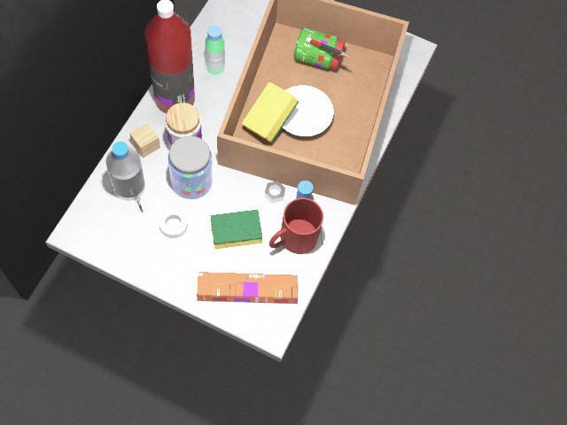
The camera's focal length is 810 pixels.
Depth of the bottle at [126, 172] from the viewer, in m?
Roughly 1.55 meters from the viewpoint.
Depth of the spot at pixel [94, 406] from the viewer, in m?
Roughly 2.09 meters from the viewpoint.
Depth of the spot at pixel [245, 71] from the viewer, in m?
Roughly 1.67 meters from the viewpoint.
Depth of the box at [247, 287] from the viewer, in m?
Roughly 1.56 meters from the viewpoint.
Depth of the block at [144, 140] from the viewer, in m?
Roughly 1.67 meters from the viewpoint.
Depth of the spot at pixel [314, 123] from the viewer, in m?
Roughly 1.76 meters from the viewpoint.
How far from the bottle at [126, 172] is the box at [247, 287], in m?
Best guess: 0.32 meters.
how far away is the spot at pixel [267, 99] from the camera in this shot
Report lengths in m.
The depth is 1.70 meters.
